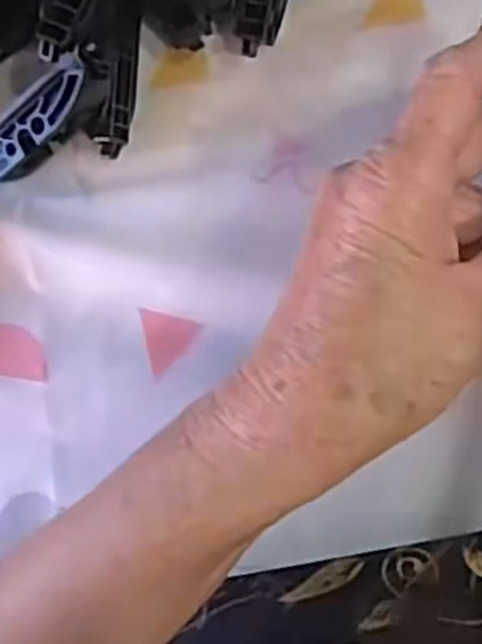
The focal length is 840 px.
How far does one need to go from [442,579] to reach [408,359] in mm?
181

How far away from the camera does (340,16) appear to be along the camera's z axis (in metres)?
0.32

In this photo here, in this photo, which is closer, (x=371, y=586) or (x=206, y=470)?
(x=206, y=470)

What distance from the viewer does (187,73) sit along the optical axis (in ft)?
1.09

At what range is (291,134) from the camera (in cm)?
31.9

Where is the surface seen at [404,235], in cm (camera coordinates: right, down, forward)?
(4.4, -2.3, 22.2)

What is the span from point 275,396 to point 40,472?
0.514 feet

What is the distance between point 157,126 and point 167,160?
15 millimetres

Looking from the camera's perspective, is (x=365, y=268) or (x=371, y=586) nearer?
(x=365, y=268)

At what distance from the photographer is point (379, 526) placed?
31.8 centimetres

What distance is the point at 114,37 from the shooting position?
0.32 metres

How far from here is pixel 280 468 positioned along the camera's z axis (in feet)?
0.75

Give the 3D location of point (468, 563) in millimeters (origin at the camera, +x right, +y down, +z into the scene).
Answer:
(101, 105, 374)

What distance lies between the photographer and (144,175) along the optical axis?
1.101 ft

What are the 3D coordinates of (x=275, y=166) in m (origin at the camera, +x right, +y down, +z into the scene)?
(0.013, -0.060, 0.320)

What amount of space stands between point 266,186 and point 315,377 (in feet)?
0.38

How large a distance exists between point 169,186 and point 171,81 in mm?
43

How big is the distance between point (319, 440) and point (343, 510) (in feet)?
0.34

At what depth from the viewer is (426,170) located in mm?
223

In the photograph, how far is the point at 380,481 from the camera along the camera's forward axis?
1.036 ft
